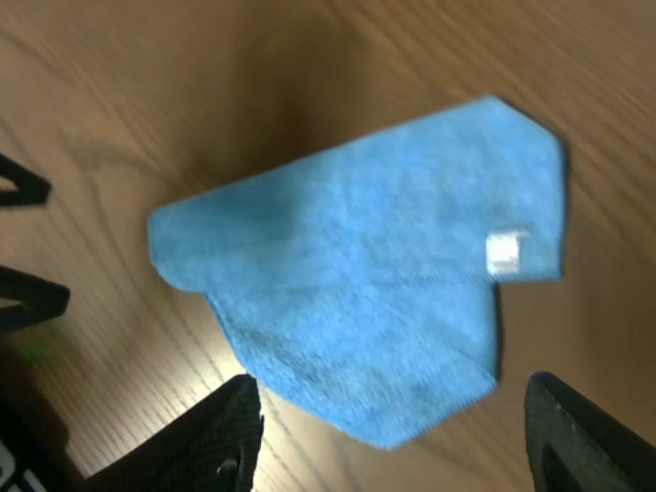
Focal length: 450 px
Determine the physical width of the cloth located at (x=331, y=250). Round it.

approx. 10 inches

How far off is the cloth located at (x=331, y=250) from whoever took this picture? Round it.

approx. 13 inches

